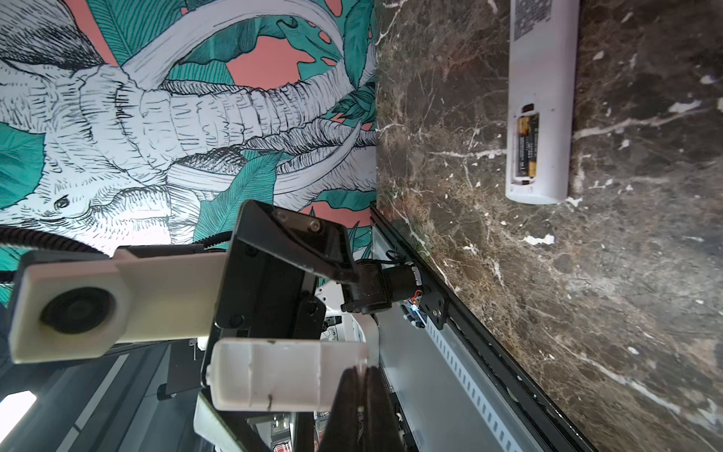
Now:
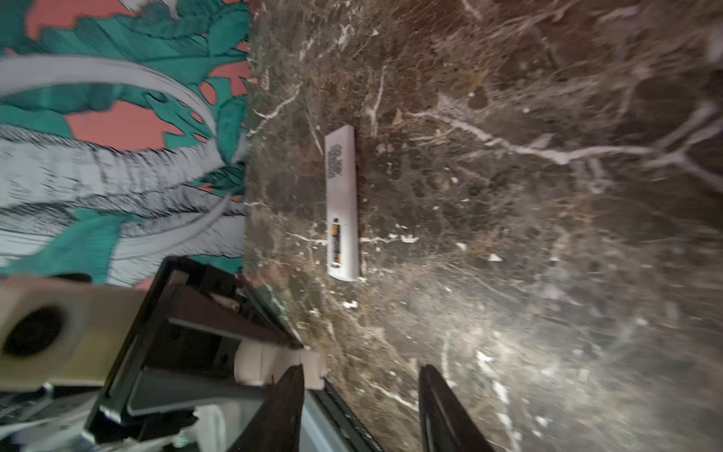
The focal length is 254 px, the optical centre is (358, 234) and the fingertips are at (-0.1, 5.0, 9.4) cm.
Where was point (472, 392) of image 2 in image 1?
out of view
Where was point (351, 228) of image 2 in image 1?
[560, 116]
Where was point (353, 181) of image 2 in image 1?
[571, 26]
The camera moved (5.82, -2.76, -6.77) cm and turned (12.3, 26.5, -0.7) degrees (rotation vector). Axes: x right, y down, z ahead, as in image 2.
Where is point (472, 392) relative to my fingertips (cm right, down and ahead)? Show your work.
Same point in image 1: out of view, so can't triangulate
Depth ≈ 22.1 cm
Right of the camera ≈ 10.0 cm
Down from the camera ≈ 12.9 cm
From the fingertips = (right, down, depth) - fingertips = (10.0, 12.9, 22.1) - (-0.1, 5.0, 9.4) = (10.1, 7.9, 12.7) cm
Would the fingertips close on that exact spot? no
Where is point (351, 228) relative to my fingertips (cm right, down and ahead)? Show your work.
Same point in image 1: (560, 116)
Lens distortion: small
Corrected for the turn = (560, 116) rotated by (-12.3, -26.5, 0.7) degrees = (406, 195)
Disparity in x = 406 - 351 = 55 px
Pixels from centre = 406 - 358 = 48 px
Depth = (focal length × move right - pixels from centre × move ahead) / disparity = (254 × 5.82 - 48 × (-6.77)) / 55 = (1478.28 - (-324.96)) / 55 = 1803.24 / 55 = 32.8 cm
Right of the camera = (x - centre x) × depth / focal length = (351 - 358) × 32.8 / 254 = -0.9 cm
Down from the camera = (y - centre y) × depth / focal length = (228 - 234) × 32.8 / 254 = -0.8 cm
From the fingertips = (right, down, depth) - fingertips = (-0.9, -0.8, 32.8) - (-0.1, 5.0, 9.4) = (-0.8, -5.8, 23.4) cm
Would the fingertips close on that exact spot? no
